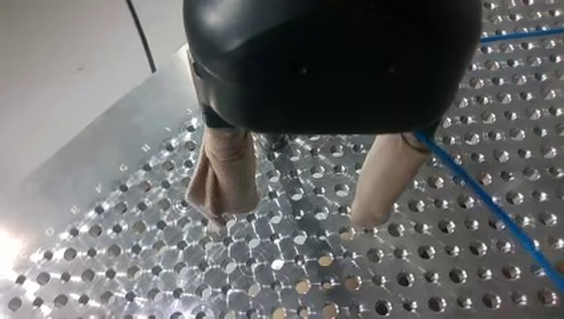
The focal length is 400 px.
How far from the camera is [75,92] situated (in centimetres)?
122.8

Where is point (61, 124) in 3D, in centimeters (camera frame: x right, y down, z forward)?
(-65.3, -13.9, 118.0)

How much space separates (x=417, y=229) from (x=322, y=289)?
0.217 feet

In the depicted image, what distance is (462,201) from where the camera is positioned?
24.5cm

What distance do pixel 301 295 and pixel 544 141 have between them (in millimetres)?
177

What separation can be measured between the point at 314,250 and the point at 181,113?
13.9cm

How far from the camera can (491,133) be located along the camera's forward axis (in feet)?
0.849

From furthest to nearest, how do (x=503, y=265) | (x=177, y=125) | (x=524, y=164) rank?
(x=177, y=125), (x=524, y=164), (x=503, y=265)

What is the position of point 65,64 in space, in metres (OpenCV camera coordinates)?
(-0.699, -0.341, 1.284)

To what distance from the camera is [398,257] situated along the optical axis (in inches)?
9.09

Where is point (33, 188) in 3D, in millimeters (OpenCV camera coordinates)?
(-172, 11, 275)

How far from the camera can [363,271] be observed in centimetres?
22.7

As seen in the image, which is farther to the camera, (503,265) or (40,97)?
(40,97)

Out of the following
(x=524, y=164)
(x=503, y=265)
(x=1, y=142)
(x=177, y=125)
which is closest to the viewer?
(x=503, y=265)

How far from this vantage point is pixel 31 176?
28.0 cm

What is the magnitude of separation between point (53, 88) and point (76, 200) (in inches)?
45.82

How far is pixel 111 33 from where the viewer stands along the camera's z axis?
132.9 centimetres

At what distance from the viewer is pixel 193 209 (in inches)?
10.07

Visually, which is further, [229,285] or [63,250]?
[63,250]

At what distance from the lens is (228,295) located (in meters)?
0.229

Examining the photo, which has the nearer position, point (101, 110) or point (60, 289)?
point (60, 289)

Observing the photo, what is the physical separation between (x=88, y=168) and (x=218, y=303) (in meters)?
0.134

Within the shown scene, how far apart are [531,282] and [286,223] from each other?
0.447 feet
